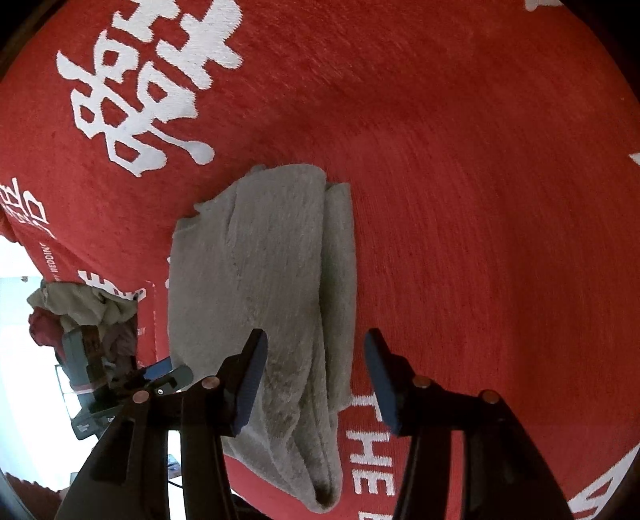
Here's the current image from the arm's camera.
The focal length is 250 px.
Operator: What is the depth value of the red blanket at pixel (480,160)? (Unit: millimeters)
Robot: 115 millimeters
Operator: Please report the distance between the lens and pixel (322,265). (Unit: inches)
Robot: 6 inches
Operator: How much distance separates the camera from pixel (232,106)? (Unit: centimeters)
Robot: 13 centimeters
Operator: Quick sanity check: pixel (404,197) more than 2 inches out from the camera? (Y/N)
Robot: Y
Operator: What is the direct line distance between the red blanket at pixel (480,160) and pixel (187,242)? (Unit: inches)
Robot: 11 inches
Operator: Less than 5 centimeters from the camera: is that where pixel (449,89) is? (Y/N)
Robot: N
